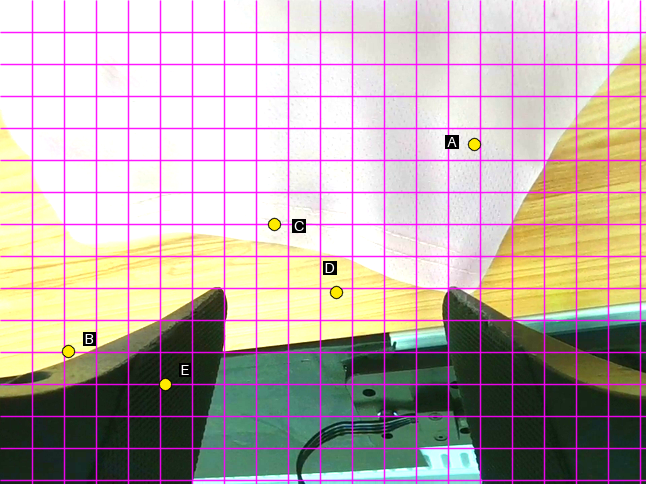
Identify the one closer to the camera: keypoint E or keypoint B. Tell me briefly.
Looks like keypoint E.
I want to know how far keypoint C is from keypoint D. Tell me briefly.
Around 0.041 m, point to point.
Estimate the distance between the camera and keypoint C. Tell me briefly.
Looks like 0.161 m.
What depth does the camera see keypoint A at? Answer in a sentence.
It's roughly 0.133 m from the lens.
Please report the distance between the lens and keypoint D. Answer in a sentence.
It's roughly 0.180 m from the lens.
